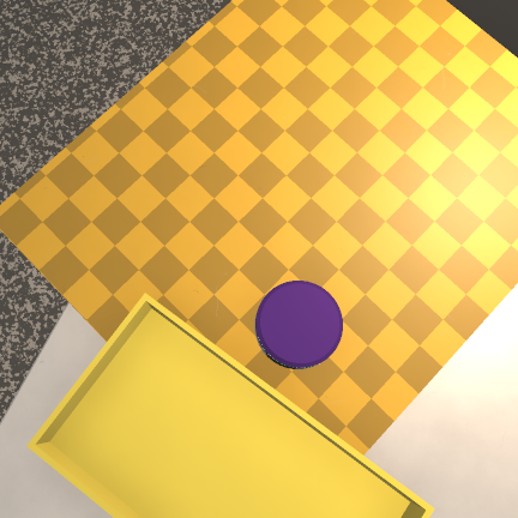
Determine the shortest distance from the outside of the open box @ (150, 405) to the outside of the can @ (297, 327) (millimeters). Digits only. 24
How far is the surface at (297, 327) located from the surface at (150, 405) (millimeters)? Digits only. 163
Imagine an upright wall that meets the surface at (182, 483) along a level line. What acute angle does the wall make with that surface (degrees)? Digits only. 90
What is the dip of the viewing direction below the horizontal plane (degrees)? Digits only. 77
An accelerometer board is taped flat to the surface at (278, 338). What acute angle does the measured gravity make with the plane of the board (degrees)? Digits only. 90
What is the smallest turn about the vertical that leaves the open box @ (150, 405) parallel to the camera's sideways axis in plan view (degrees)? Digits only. 36
